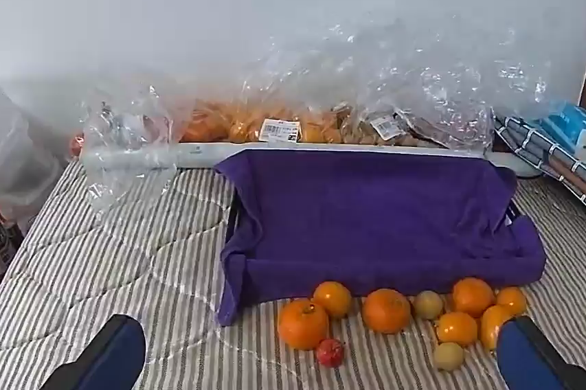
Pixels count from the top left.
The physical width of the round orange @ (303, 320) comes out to 4.2 cm.
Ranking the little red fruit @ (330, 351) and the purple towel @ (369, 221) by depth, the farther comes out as the purple towel.
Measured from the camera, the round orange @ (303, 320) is 32.7 cm away.
